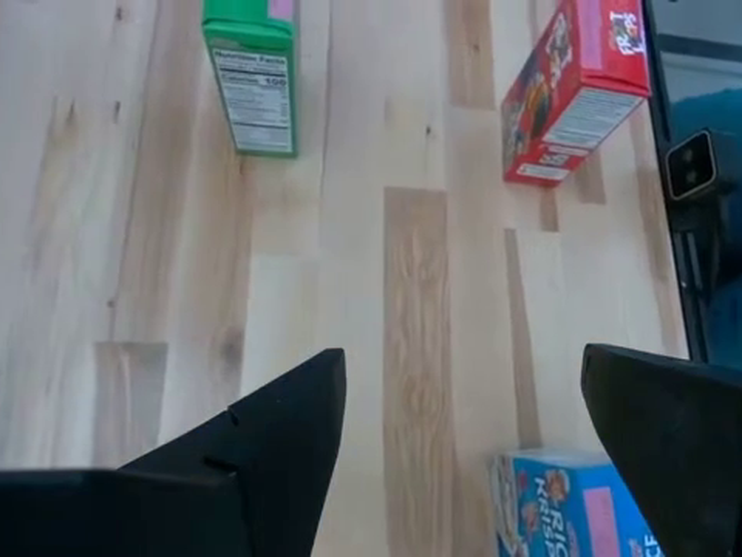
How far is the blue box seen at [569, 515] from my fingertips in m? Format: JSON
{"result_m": 0.151}
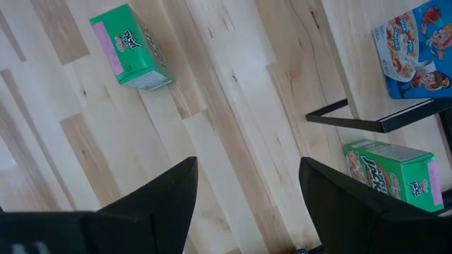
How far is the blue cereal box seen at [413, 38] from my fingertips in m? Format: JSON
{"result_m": 0.182}
